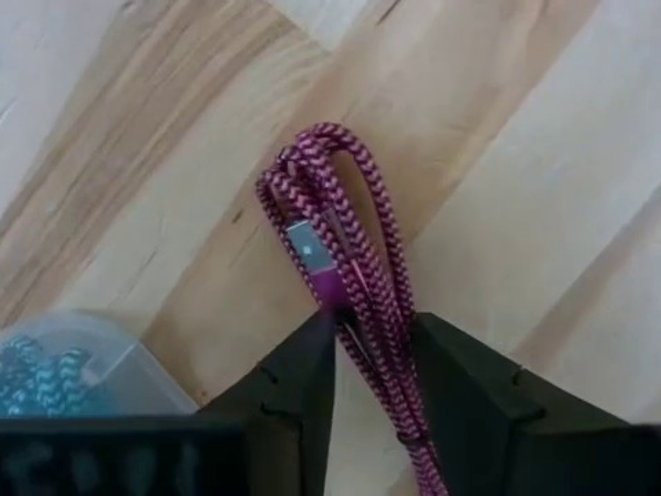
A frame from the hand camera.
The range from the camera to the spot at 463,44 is 100 mm.
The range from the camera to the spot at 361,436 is 127 mm.
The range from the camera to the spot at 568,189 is 111 mm.
